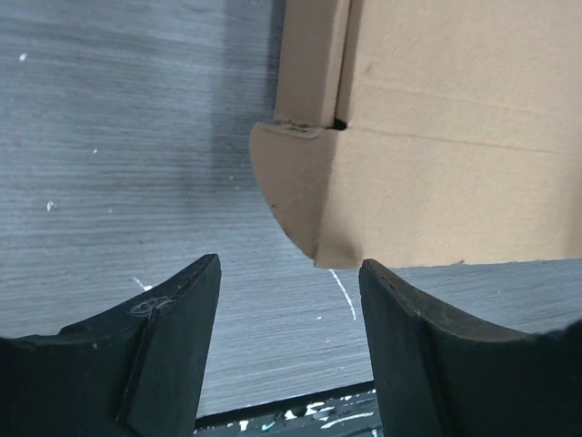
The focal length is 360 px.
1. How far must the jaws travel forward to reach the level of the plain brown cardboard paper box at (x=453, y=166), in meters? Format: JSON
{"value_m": 0.036}
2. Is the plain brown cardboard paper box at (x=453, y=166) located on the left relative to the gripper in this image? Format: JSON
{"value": false}
